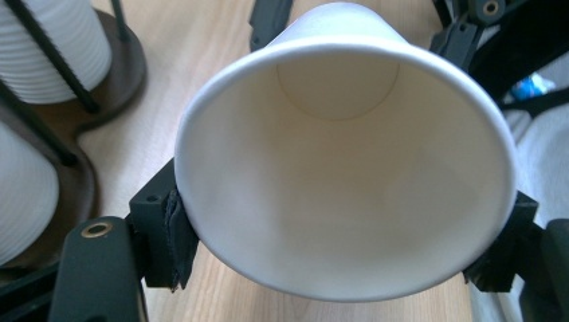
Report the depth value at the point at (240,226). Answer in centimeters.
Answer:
8.3 centimeters.
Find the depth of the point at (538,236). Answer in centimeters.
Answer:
6.4 centimeters.
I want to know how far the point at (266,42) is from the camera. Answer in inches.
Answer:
4.5 inches.
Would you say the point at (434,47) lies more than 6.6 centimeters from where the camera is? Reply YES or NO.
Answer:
YES.
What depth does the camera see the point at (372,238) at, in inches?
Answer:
3.4 inches.
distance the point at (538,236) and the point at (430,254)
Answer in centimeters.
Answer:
2.3 centimeters.
